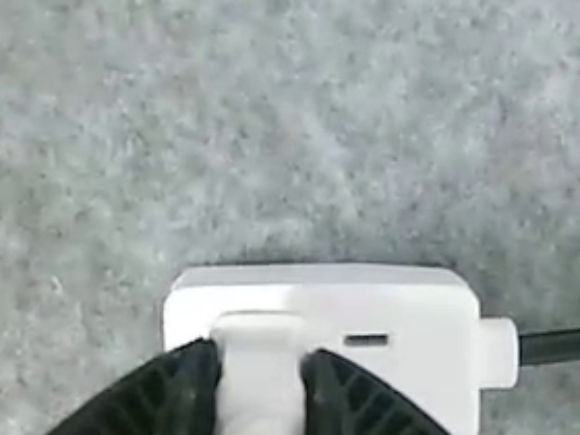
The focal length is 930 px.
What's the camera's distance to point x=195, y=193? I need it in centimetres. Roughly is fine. 16 cm
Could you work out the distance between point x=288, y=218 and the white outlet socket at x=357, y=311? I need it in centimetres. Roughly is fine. 3 cm
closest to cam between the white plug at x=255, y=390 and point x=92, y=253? The white plug at x=255, y=390
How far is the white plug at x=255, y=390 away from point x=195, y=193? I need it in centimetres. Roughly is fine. 5 cm
